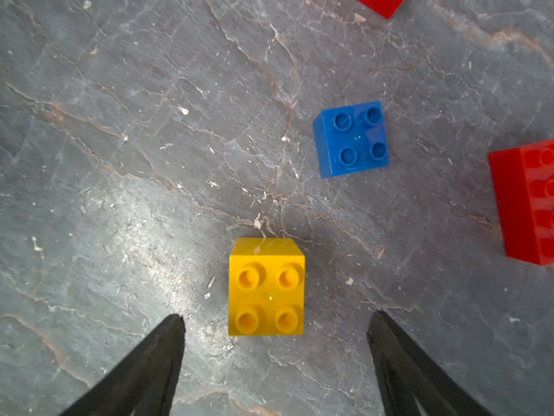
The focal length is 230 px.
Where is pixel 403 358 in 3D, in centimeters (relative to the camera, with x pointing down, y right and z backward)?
(4.4, 3.9, -7.4)

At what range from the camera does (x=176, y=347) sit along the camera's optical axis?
9.0 cm

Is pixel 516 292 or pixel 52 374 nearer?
pixel 52 374

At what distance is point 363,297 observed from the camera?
0.143 m

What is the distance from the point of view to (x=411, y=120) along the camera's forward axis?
5.51 inches

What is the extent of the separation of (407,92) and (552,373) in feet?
0.657

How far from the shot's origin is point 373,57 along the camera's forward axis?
0.135 metres

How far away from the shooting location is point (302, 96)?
0.436 feet

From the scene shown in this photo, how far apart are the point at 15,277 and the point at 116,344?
6.2 cm

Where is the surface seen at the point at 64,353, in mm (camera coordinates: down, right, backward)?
(74, -116, -129)

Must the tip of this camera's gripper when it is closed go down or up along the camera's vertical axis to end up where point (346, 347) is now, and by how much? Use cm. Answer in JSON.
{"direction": "down", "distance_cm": 3.1}

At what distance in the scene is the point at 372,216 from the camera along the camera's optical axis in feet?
0.463

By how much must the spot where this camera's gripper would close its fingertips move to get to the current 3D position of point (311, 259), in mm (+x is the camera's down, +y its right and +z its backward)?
(-20, 20, -42)

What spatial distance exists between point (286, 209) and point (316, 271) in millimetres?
39

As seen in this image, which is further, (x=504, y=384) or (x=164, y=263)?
(x=504, y=384)

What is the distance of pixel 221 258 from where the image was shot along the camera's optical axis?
5.26 inches

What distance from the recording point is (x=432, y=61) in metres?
0.139

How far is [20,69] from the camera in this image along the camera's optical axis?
11.8 cm

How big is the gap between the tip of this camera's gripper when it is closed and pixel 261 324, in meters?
0.008

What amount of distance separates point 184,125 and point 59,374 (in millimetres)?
144

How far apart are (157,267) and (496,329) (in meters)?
0.215

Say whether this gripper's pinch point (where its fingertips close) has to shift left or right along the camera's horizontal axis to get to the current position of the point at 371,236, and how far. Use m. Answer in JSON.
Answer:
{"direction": "right", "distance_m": 0.057}

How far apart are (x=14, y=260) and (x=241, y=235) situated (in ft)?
0.393

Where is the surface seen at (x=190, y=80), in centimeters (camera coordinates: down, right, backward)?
(-6.5, -4.8, -12.6)

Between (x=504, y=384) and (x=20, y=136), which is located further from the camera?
(x=504, y=384)
